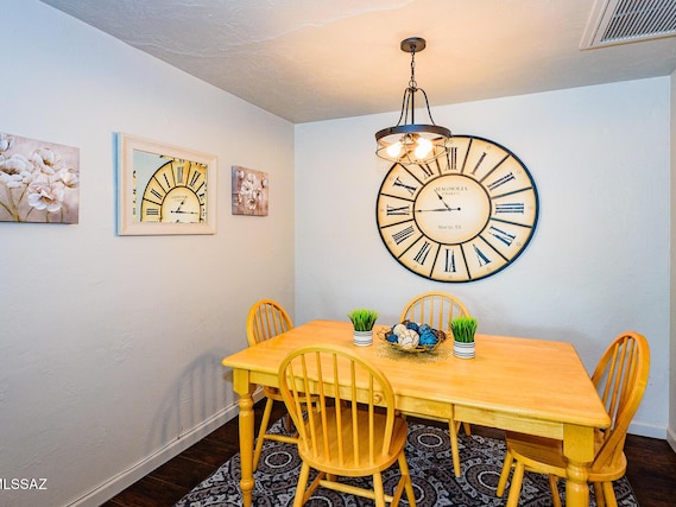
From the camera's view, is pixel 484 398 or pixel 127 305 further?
pixel 127 305

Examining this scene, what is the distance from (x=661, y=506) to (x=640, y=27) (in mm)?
2198

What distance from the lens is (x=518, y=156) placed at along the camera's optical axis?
113 inches

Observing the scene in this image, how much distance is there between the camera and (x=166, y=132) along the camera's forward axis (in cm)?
224

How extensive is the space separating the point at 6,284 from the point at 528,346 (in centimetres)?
235

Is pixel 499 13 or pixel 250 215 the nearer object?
pixel 499 13

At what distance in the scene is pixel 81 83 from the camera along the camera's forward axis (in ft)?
5.90

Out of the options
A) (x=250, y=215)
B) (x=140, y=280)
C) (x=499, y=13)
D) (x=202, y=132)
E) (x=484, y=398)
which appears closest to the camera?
(x=484, y=398)

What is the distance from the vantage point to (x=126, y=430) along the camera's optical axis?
6.74 ft

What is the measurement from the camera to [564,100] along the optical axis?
2.74 meters

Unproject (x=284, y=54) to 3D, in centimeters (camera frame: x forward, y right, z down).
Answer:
(212, -28, -104)

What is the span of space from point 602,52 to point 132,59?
244 centimetres

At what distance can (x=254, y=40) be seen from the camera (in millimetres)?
1968

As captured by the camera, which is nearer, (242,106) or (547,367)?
(547,367)

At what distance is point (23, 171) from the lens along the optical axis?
1.54 meters

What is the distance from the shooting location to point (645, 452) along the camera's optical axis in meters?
2.45

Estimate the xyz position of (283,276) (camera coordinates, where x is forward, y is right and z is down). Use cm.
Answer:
(339, -46, 19)

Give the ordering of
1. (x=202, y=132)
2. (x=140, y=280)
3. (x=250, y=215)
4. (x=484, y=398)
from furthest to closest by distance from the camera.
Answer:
(x=250, y=215)
(x=202, y=132)
(x=140, y=280)
(x=484, y=398)

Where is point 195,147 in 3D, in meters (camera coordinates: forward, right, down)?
(2.45, -0.87, -0.64)

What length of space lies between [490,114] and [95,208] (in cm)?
256

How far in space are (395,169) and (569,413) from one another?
2.20m

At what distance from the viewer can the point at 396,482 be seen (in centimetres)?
208

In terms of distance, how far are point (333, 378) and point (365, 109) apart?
2.17 meters
